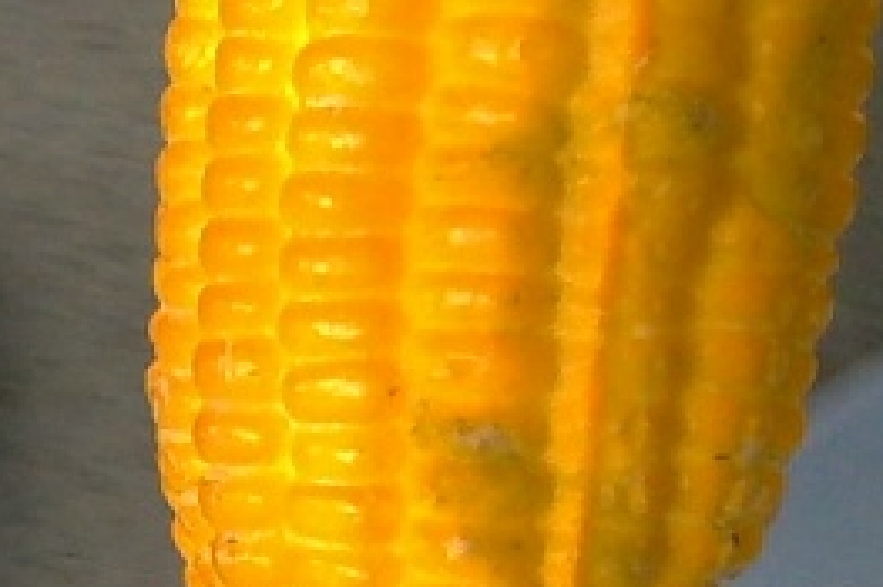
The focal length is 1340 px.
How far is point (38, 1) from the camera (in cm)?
33.0
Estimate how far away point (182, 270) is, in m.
0.096
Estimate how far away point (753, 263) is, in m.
0.085
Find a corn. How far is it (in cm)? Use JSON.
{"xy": [518, 51], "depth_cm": 8.1}
